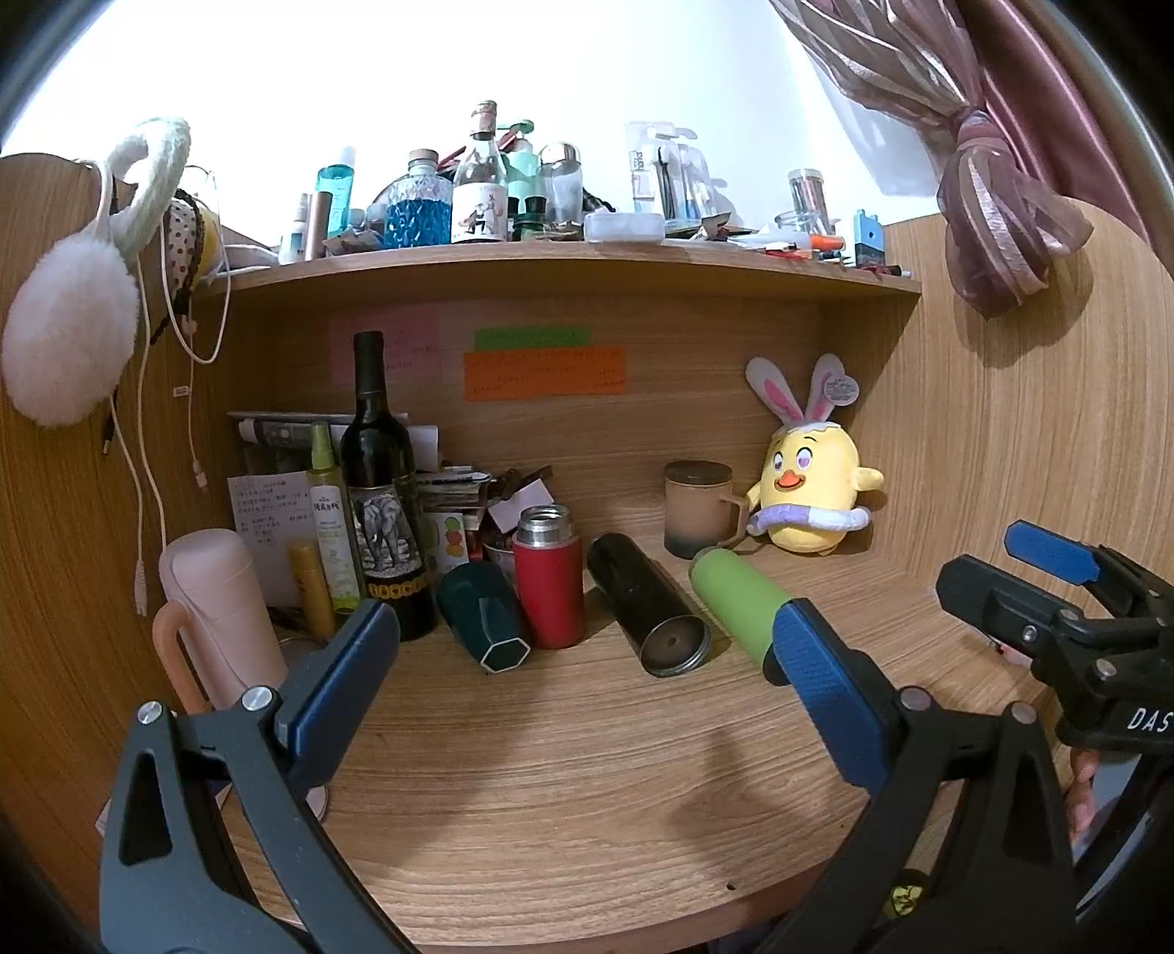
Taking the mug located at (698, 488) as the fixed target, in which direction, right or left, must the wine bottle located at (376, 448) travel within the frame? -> Right
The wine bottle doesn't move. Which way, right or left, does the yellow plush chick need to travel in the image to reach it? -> Left
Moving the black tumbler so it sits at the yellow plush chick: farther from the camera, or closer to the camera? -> Farther
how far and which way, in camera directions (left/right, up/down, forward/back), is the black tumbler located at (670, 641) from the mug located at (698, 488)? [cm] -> 6.8 centimeters to the left, then 12.2 centimeters down, then 18.9 centimeters back
